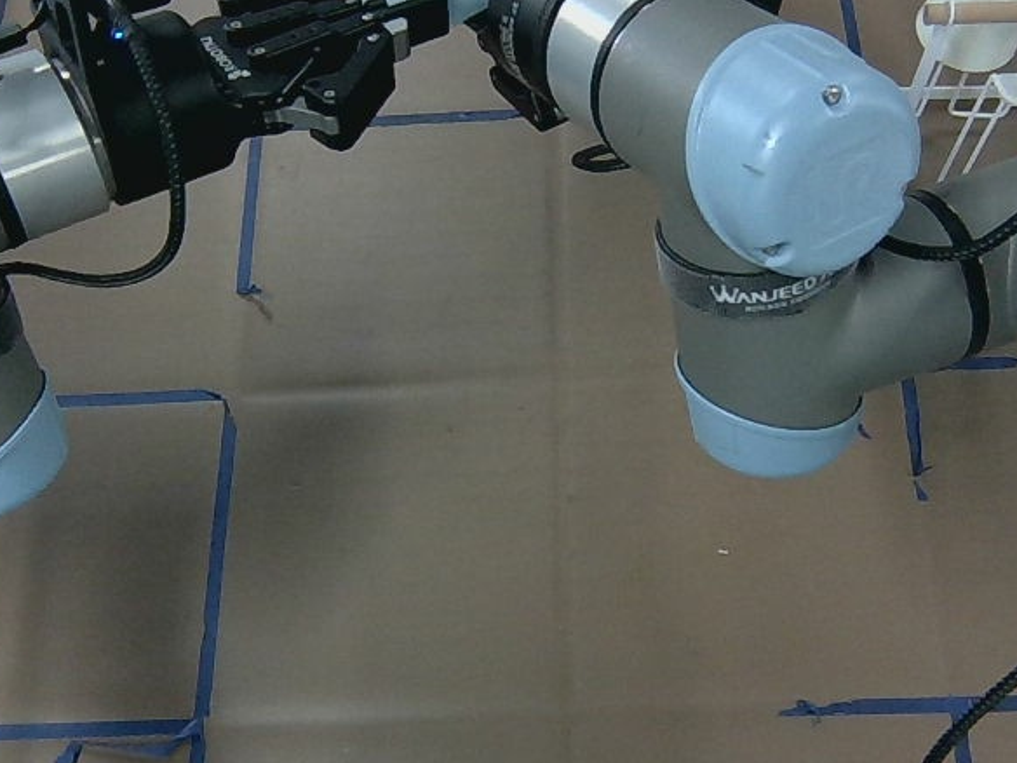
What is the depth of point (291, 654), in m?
0.811
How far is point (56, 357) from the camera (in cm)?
91.5
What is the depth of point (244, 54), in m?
0.562
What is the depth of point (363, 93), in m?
0.555
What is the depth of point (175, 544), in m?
0.846
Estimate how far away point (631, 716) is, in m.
0.784
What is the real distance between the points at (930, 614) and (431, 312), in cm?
41.2
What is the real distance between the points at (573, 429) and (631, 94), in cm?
44.0
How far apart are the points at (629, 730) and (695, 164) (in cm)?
46.6
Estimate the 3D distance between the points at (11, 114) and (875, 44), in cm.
71.7
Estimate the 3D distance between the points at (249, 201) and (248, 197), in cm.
0.4
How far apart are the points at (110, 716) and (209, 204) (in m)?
0.399
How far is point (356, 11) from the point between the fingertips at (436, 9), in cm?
4.3
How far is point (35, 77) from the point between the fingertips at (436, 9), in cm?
19.9
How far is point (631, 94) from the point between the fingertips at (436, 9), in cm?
20.0
